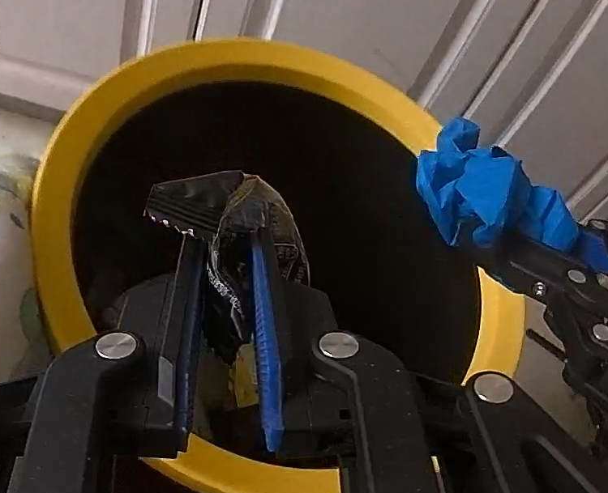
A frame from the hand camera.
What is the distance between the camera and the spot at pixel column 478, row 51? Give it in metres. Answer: 0.580 m
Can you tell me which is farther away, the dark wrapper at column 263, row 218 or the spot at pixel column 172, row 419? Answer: The dark wrapper at column 263, row 218
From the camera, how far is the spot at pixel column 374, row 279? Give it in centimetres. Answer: 38.8 cm
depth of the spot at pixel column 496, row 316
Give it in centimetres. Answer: 27.2 cm
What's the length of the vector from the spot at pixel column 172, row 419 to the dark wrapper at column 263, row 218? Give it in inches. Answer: 2.5 in
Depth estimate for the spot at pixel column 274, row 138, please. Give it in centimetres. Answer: 34.2 cm
